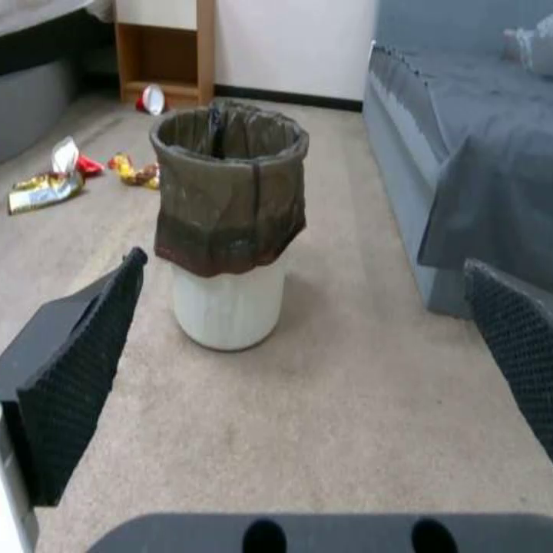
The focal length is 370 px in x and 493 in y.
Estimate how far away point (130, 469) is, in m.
0.46
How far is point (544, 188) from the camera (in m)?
0.59
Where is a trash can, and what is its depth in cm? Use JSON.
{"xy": [249, 193], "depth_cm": 50.1}
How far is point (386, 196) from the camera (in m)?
1.16
